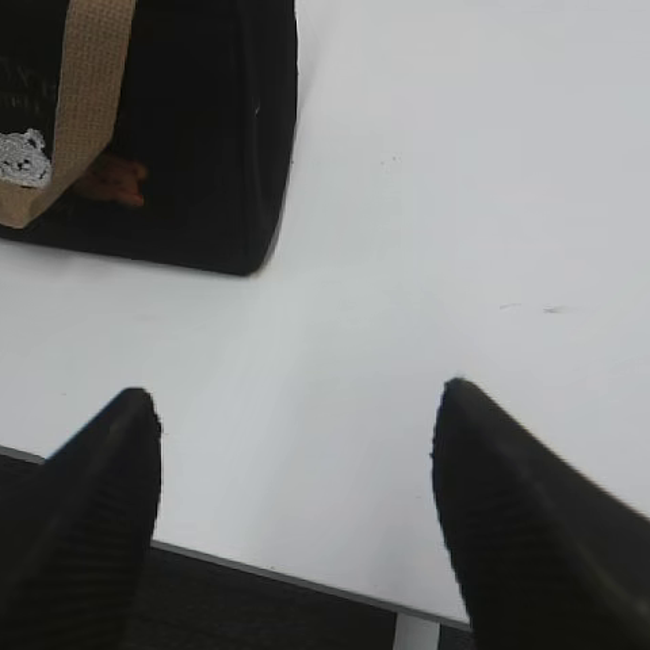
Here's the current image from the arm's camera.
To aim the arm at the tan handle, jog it 7.9 cm to the left and 6.3 cm up.
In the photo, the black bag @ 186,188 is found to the left of the gripper.
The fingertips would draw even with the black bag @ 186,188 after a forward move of 23.9 cm.
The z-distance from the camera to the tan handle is 27.5 cm.
